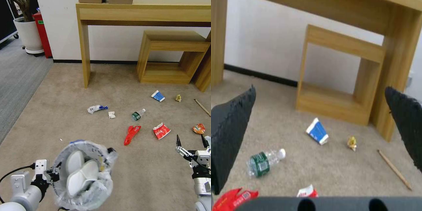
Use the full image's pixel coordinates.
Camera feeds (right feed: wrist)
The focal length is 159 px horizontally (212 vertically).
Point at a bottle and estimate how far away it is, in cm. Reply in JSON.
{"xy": [264, 163], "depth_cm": 62.9}
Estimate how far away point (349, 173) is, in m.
0.755
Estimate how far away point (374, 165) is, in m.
0.850
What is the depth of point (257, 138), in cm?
81.9
